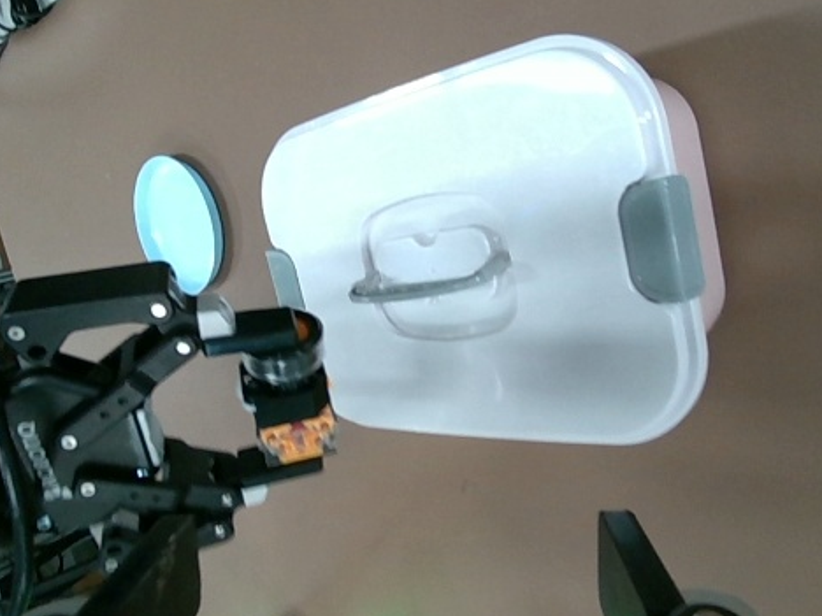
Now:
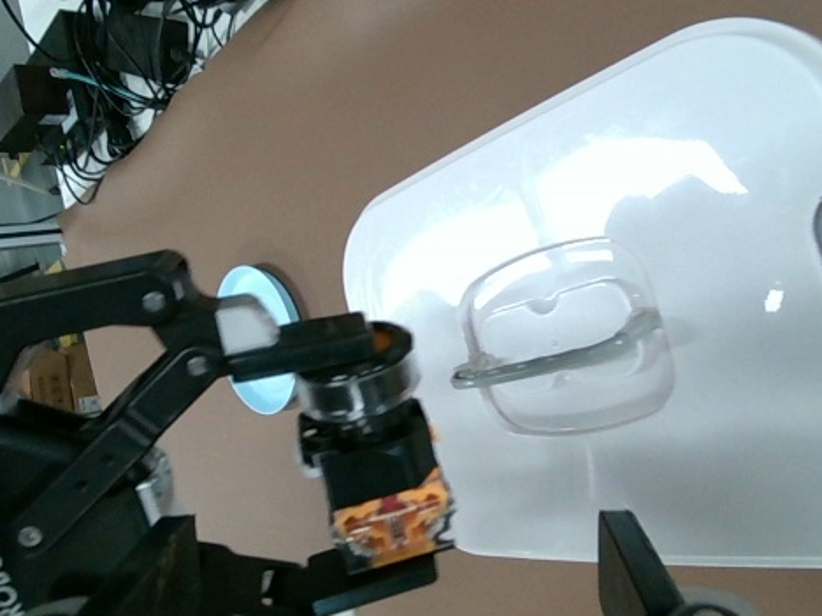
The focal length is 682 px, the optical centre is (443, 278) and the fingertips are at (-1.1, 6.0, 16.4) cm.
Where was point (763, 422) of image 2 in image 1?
[573, 342]
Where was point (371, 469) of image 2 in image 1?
[287, 407]
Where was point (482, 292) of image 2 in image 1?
[378, 222]
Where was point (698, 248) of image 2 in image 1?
[540, 213]
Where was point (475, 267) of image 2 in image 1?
[373, 199]
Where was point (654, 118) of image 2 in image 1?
[515, 107]
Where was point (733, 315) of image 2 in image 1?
[560, 265]
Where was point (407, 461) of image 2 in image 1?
[311, 401]
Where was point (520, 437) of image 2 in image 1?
[403, 339]
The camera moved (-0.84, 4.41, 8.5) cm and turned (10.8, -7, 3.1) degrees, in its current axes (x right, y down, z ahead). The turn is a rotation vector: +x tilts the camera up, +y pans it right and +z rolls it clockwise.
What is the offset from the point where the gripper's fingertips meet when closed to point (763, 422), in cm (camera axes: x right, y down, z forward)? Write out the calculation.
In image 1: (573, 342)
Lens distortion: small
Without the rotation = (573, 342) rotated by (-10.8, 7, -3.1) degrees = (676, 470)
Parallax in x = 676 - 763 = -87 px
Pixels from centre = 676 - 443 = 233 px
Depth = (focal length * move right - pixels from centre * move ahead) / parallax = (682 * (-0.84) - 233 * 8.5) / (-87) = (-572.88 - 1980.5) / (-87) = -2553.38 / (-87) = 29.3 cm
Right of the camera: about 13.9 cm
Down from the camera: about 6.2 cm
Offset = (right, down, depth) - fingertips = (13.9, 6.2, 29.3) - (-1.1, 6.0, 16.4) = (15.0, 0.2, 12.9) cm
Is that point where the fingertips would close? no
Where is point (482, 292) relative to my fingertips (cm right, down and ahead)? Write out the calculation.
In image 1: (378, 222)
Lens distortion: small
Without the rotation = (378, 222) rotated by (-10.8, 7, -3.1) degrees = (462, 352)
Parallax in y = 352 - 292 = 60 px
Pixels from centre = 352 - 278 = 74 px
Depth = (focal length * move down - pixels from centre * move ahead) / parallax = (682 * 4.41 - 74 * 8.5) / 60 = (3007.62 - 629) / 60 = 2378.62 / 60 = 39.6 cm
Right of the camera = (x - centre x) * depth / focal length = (482 - 443) * 39.6 / 682 = 2.3 cm
Down from the camera = (y - centre y) * depth / focal length = (292 - 278) * 39.6 / 682 = 0.8 cm
Offset = (right, down, depth) - fingertips = (2.3, 0.8, 39.6) - (-1.1, 6.0, 16.4) = (3.4, -5.2, 23.2) cm
Is that point where the fingertips would close? no
